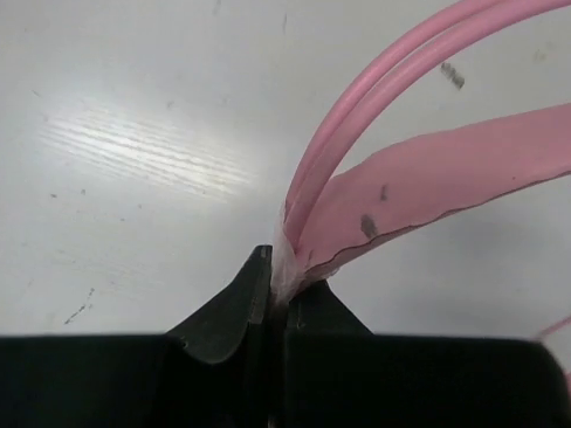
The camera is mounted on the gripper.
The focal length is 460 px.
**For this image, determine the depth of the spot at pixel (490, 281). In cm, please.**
Around 46.1 cm.

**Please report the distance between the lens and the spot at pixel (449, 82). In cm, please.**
It's 45.2 cm away.

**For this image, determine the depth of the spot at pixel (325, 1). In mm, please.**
438 mm or so.

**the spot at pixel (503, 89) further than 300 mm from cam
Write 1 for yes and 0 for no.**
1

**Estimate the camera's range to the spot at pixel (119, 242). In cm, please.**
It's roughly 42.6 cm from the lens.

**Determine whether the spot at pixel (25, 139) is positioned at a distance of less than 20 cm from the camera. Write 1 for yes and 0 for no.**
0

